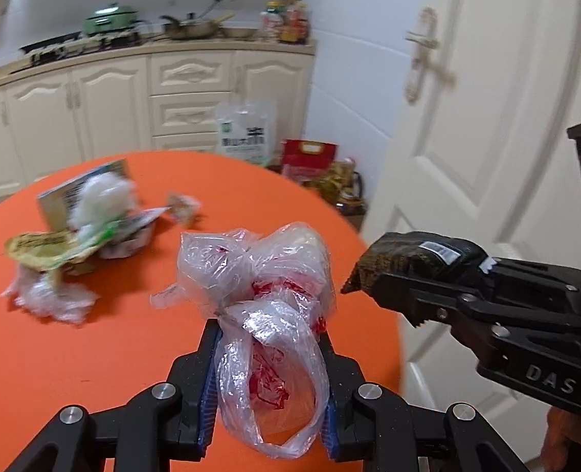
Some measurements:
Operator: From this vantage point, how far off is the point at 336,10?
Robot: ~1.25 m.
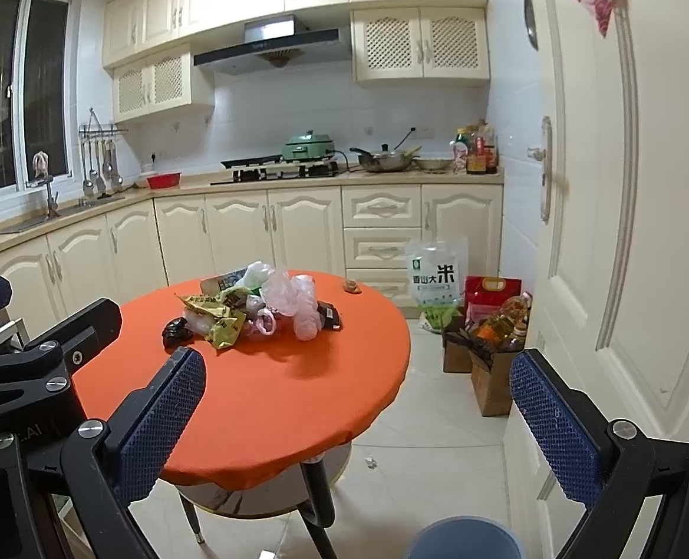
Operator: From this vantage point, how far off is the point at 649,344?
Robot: ~0.34 m.
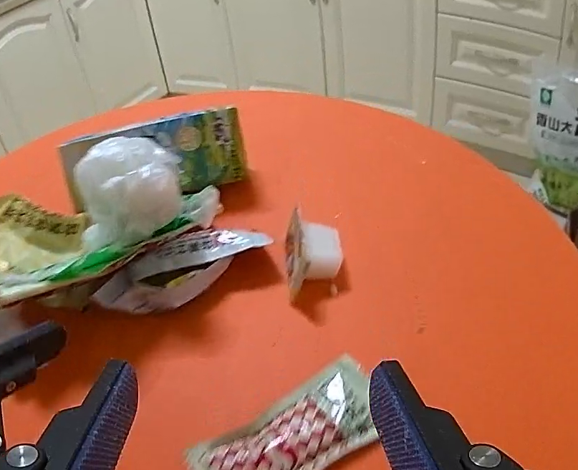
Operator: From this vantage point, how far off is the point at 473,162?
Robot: ~0.29 m.
